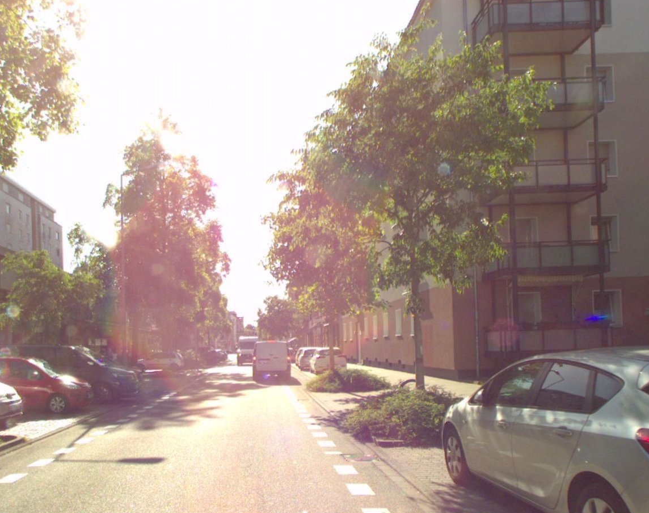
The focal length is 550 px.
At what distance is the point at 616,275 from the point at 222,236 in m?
29.6

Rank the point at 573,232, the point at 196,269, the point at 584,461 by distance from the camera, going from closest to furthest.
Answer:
the point at 584,461 < the point at 573,232 < the point at 196,269

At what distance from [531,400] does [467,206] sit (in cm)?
475

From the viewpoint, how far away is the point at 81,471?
21.3 ft

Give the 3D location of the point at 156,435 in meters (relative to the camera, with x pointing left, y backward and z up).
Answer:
(3.14, -9.56, -3.26)

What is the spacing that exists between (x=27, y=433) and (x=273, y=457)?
6.16 meters

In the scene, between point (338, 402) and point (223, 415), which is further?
point (338, 402)

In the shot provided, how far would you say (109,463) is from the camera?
22.9 feet

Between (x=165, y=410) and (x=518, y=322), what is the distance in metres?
14.1

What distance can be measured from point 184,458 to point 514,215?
15.9 m

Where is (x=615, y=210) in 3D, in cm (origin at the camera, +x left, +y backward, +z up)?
(-1069, -2276, 151)

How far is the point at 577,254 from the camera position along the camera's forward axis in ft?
66.8

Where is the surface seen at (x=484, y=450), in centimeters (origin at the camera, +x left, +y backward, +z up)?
(-152, -532, -185)

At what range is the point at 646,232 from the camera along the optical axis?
2278cm

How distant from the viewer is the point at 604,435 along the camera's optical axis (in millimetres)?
3630

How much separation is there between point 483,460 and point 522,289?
17.4m

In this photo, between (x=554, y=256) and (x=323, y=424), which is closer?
(x=323, y=424)

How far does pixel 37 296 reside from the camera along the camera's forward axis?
18.2m

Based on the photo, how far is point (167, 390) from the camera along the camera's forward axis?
831 inches

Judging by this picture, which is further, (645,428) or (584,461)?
(584,461)

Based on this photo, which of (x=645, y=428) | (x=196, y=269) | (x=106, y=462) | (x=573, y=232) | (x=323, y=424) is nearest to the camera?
(x=645, y=428)

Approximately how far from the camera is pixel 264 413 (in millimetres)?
12884

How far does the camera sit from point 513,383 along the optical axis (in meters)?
5.21
